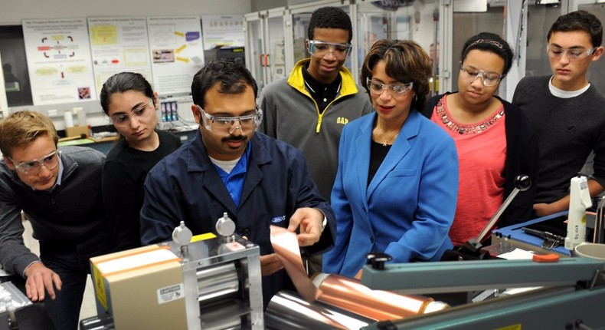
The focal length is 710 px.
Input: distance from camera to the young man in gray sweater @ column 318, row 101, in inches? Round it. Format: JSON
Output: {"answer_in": 101}
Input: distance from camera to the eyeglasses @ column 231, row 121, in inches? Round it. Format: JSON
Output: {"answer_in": 68}
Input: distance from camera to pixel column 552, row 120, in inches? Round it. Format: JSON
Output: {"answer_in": 95}
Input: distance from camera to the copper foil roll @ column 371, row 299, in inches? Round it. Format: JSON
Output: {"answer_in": 57}
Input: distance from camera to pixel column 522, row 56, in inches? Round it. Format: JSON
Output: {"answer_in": 128}
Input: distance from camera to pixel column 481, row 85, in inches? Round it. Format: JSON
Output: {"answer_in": 87}
